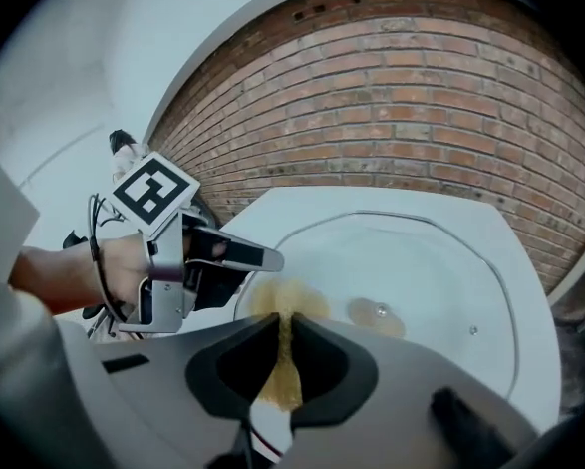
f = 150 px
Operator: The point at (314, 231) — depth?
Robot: 34.7 centimetres
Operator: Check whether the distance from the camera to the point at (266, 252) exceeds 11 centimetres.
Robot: Yep
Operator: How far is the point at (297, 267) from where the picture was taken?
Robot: 27.7 centimetres
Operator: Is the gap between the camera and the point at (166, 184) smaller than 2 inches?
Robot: Nope
